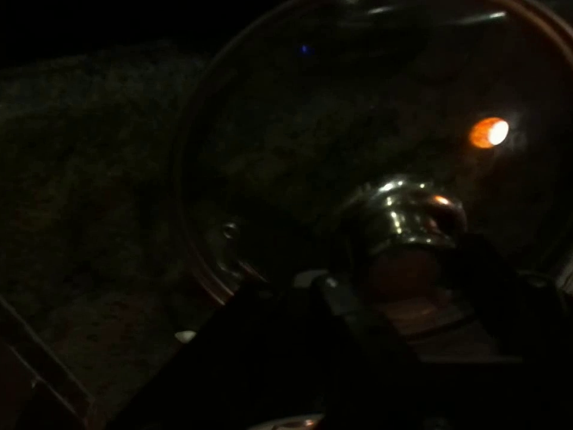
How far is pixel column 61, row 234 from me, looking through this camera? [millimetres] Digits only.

225

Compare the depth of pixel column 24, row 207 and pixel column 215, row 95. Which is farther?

pixel column 24, row 207

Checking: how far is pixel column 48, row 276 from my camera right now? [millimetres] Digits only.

243

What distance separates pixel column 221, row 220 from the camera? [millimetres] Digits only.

212

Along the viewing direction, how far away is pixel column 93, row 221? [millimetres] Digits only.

219

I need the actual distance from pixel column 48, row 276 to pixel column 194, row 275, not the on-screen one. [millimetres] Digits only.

79

